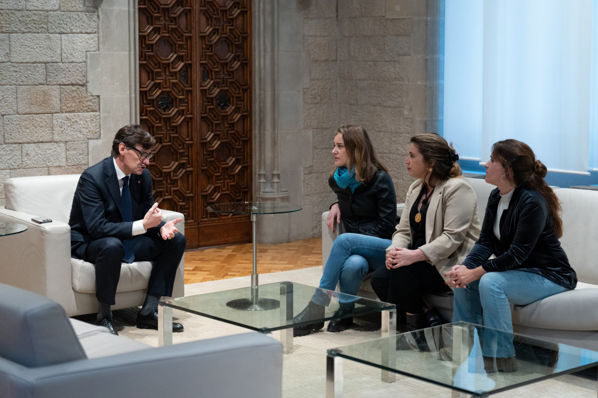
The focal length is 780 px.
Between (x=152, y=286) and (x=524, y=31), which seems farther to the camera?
(x=524, y=31)

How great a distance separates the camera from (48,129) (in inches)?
229

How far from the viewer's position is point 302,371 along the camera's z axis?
12.0ft

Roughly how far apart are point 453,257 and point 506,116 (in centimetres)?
233

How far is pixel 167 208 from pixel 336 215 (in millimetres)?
2430

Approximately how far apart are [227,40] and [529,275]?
160 inches

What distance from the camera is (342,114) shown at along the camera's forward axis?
7.40 m

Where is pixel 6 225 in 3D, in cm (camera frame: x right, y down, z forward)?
(-146, 13, 391)

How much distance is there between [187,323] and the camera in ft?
14.8

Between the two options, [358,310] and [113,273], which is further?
[113,273]

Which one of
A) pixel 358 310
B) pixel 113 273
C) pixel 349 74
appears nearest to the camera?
pixel 358 310

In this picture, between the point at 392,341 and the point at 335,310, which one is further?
the point at 335,310

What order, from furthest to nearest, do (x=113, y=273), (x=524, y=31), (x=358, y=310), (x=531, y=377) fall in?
1. (x=524, y=31)
2. (x=113, y=273)
3. (x=358, y=310)
4. (x=531, y=377)

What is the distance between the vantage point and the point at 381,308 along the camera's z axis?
11.3 feet

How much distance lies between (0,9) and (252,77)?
7.35 feet

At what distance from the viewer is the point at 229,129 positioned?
6.95 metres

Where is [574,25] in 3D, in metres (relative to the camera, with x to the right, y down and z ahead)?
(1.92, -1.21, 5.46)

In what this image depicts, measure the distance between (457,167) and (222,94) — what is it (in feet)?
10.6

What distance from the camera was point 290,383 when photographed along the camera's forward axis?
3504 mm

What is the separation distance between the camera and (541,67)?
5.74 metres

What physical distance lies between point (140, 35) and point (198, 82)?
644 millimetres

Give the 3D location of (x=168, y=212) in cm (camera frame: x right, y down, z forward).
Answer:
(-79, 8, 473)

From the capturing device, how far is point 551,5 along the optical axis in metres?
5.63
